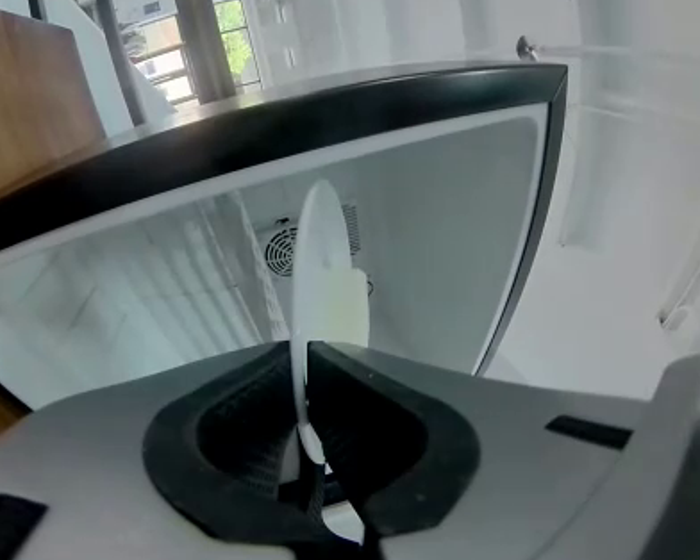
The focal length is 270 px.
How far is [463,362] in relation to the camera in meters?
0.361

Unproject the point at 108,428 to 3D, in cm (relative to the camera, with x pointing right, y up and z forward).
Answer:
(-5.6, -4.1, 4.9)

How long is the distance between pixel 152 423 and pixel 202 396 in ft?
0.052

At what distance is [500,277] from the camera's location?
269mm

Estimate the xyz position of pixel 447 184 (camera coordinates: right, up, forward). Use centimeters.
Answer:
(10.3, 9.4, 26.3)

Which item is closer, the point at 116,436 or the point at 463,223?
the point at 116,436

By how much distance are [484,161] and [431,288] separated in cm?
18.4

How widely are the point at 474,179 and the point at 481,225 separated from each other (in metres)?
0.047

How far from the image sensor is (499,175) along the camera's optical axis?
0.699ft

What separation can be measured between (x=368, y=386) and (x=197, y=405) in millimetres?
48

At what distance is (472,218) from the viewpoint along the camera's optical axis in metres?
0.261

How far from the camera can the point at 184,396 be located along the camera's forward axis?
2.67 inches

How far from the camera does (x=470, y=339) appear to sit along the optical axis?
0.333 metres

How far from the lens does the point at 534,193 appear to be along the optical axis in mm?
204

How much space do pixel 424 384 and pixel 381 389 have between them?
0.51 inches

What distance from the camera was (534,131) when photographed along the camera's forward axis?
171mm

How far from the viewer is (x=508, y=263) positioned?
0.834ft

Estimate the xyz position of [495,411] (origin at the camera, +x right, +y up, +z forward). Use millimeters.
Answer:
(38, -35, 68)

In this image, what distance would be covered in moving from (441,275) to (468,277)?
0.038m
